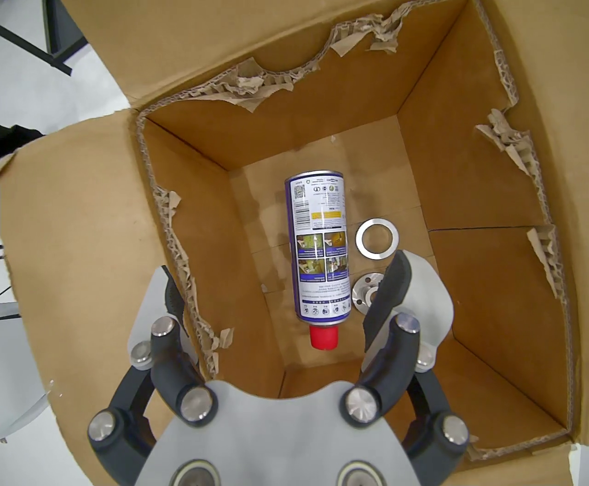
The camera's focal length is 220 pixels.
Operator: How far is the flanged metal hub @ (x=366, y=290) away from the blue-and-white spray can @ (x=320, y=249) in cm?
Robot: Roughly 9.5 cm
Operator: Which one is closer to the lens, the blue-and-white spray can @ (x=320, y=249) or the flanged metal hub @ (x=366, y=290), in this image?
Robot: The blue-and-white spray can
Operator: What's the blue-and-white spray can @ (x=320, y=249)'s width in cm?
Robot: Roughly 6.0 cm
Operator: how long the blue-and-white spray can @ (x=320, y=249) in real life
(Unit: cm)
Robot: Roughly 19.7 cm
